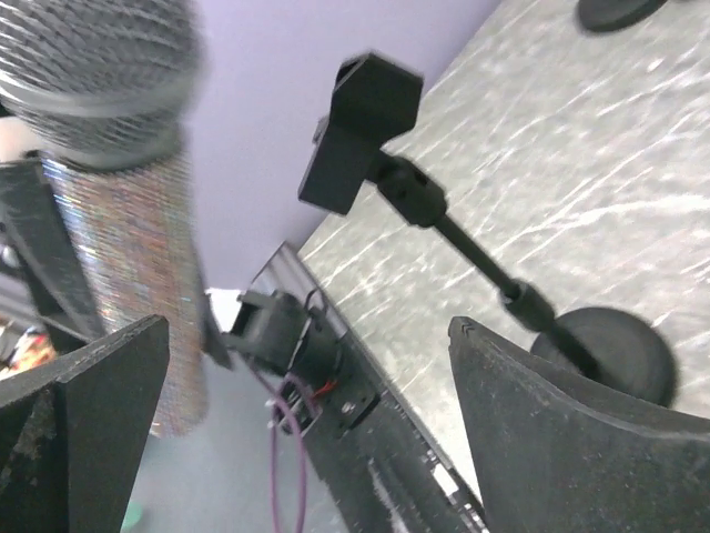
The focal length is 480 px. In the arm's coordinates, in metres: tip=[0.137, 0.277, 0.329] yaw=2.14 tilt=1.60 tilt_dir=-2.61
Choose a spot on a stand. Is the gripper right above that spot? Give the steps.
Stand: at (595, 339)
Going straight down, the gripper lands at: (652, 527)
Offset right in the image ~ 0.019 m (as if seen from straight overhead; perspective puts the point's pixel left of the landing spot)
Offset up in the image ~ 0.133 m
Image right, in the arm's axes = (cos(yaw), sin(yaw)) = (cos(2.14), sin(2.14)) = (-0.539, 0.842)
Image up, in the arm's axes = (-sin(yaw), cos(yaw)) = (-0.842, -0.539)
Move = offset right * image right + offset up * image up = 0.019 * (-0.539, 0.842) + 0.133 * (-0.842, -0.539) = (-0.122, -0.056) m
New position = tip + move = (0.137, 0.277) + (-0.122, -0.056) = (0.015, 0.221) m
Length of the move = sqrt((-0.122)**2 + (-0.056)**2) = 0.134 m
Lined up (within 0.02 m)? 0.134 >= 0.02, so no
